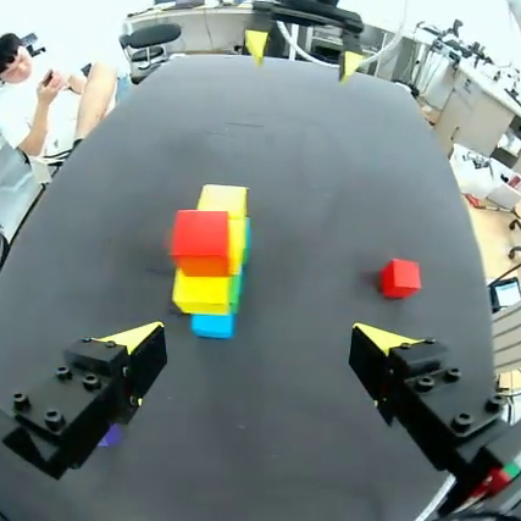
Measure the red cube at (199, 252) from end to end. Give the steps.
Physical size ≈ 3.9 cm
Endpoints: (199, 210), (199, 276)
Size in the image = 276 - 210 = 66 px
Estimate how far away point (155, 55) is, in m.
1.261
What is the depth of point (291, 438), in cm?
16.9
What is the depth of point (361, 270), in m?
0.260
